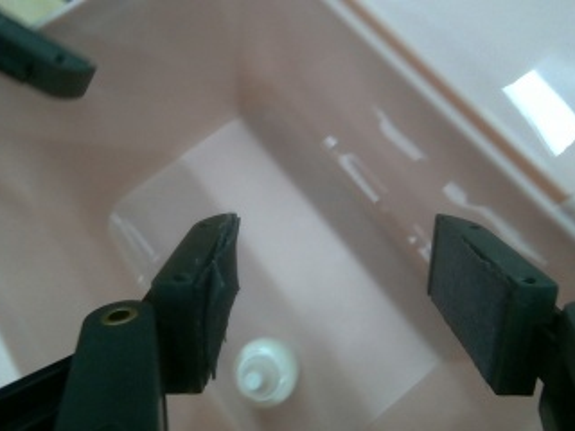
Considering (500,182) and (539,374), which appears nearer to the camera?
(539,374)

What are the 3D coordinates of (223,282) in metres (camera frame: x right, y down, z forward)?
(-0.013, 0.014, 0.082)

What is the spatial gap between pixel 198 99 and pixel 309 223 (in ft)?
0.338

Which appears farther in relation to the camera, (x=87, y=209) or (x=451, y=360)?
(x=87, y=209)

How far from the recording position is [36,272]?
0.566 ft

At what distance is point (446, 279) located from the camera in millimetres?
92

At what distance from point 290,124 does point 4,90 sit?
0.159 metres

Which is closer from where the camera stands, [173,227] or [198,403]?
[198,403]

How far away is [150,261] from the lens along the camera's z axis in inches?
10.08

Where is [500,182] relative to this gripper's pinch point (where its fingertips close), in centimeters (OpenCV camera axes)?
(6.5, -1.8, 2.6)

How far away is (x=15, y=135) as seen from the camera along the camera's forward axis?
0.182m

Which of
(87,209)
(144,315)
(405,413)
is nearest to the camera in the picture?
(144,315)

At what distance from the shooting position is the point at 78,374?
54mm

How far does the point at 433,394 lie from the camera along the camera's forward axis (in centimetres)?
21.4

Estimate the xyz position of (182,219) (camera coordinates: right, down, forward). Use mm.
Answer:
(-69, 3, 261)

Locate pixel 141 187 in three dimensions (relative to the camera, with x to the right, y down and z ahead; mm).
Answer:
(-100, -19, 269)

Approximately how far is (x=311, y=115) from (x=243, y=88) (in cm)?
4.8

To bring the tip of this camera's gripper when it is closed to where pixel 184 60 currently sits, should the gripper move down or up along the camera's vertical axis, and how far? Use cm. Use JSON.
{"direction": "up", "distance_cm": 8.9}

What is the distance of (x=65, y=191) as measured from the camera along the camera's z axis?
0.223 meters

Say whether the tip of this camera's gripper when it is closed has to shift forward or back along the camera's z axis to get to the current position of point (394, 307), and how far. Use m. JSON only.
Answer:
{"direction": "forward", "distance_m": 0.116}

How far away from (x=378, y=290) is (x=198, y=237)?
0.553 feet

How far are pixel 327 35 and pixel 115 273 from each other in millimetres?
184

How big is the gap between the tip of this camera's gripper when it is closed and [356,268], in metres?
0.132

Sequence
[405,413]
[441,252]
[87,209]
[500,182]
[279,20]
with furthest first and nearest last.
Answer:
1. [87,209]
2. [405,413]
3. [279,20]
4. [500,182]
5. [441,252]

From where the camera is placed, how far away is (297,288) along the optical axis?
0.786 ft

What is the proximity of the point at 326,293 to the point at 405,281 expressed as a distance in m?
0.048

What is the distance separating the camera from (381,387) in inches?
8.52
